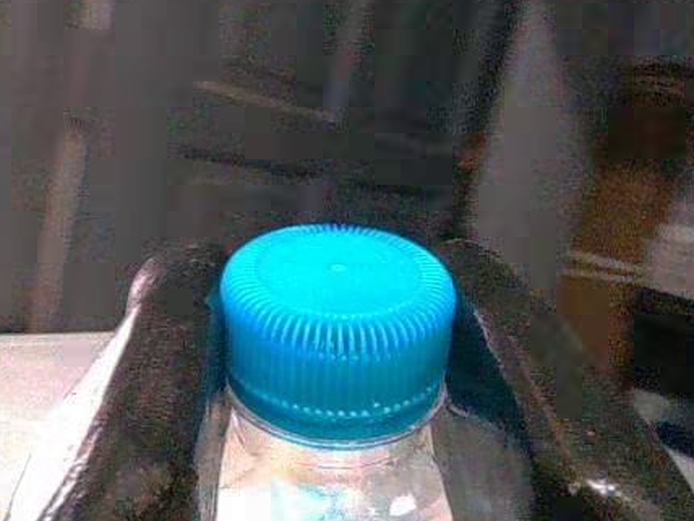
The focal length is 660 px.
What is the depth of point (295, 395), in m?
0.07
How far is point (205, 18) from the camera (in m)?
0.72
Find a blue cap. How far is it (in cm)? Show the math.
Location: (338, 310)
Edges: (227, 333), (449, 333)
Apparent size = 449 - 227 = 222 px
Physical size ≈ 2.6 cm
Distance from the camera = focal length * physical size / apparent size = 660 * 2.6 / 222 = 7.7 cm
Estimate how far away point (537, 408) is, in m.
0.06
